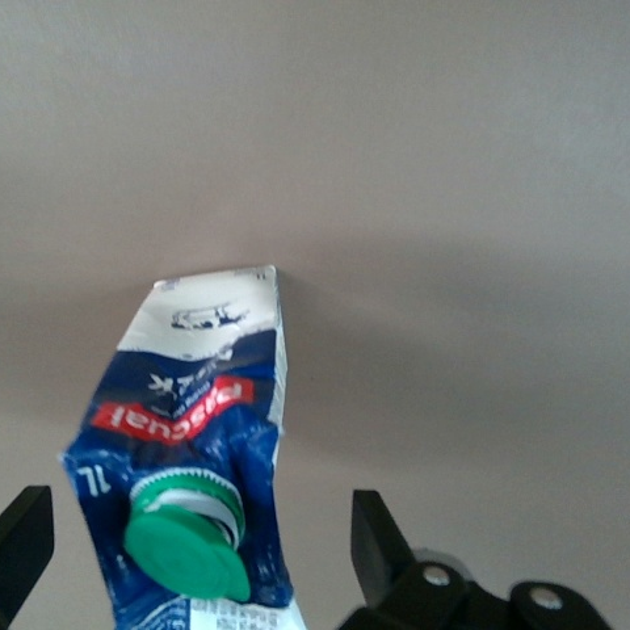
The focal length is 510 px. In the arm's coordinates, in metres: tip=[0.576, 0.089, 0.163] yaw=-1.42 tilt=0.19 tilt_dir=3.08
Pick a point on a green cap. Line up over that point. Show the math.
Green cap: at (189, 538)
Going straight down, the gripper lands at: (207, 501)
Gap right in the picture ≈ -0.001 m
Gap up in the picture ≈ 0.014 m (measured in the arm's xy plane; from this camera angle, the point appears below the landing spot)
Picture right, in the arm's axes = (cos(yaw), sin(yaw)) = (cos(-1.42), sin(-1.42)) = (0.150, -0.989)
Picture up, in the arm's axes = (-sin(yaw), cos(yaw)) = (0.989, 0.150)
Move = gap right × picture right + gap up × picture up = -0.001 × (0.150, -0.989) + 0.014 × (0.989, 0.150) = (0.014, 0.003) m
New position = tip + move = (0.576, 0.089) + (0.014, 0.003) = (0.590, 0.092) m
Distance to move = √(0.014² + 0.003²) = 0.014 m
Lined up already (within 0.02 m)? 0.014 < 0.02, so yes
